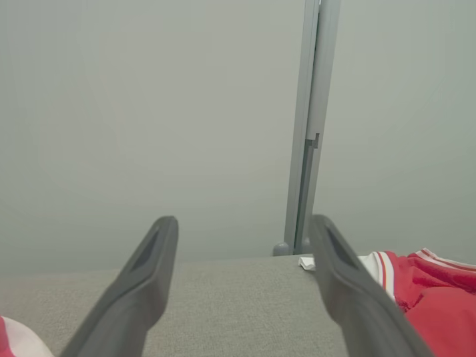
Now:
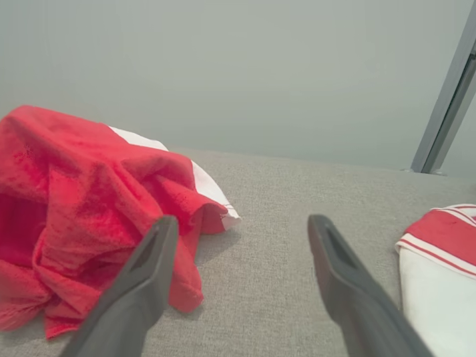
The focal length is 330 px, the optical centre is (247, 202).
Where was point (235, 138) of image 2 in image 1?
[110, 244]
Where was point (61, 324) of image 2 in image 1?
out of view
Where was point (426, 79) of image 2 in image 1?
[275, 167]
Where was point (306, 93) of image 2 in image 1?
[172, 193]
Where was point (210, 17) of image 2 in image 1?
[64, 136]
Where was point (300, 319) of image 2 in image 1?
out of view
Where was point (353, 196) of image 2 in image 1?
[201, 304]
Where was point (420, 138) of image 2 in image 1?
[284, 216]
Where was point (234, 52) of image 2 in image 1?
[95, 165]
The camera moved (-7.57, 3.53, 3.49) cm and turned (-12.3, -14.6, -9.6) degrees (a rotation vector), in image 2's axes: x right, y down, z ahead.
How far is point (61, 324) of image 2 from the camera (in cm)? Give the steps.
Match in image 1: out of view, so can't triangulate
Estimated depth ~ 18.1 cm
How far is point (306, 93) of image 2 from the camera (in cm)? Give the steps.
Match in image 1: (172, 193)
Lens distortion: small
Corrected for the turn = (172, 193) rotated by (12.3, 14.6, 9.6) degrees = (265, 116)
Disparity in x = 265 - 306 = -41 px
Pixels from centre = 265 - 247 = 18 px
Depth = (focal length * move right - pixels from centre * move ahead) / disparity = (330 * (-7.57) - 18 * 3.49) / (-41) = (-2498.1 - 62.82) / (-41) = -2560.92 / (-41) = 62.5 cm
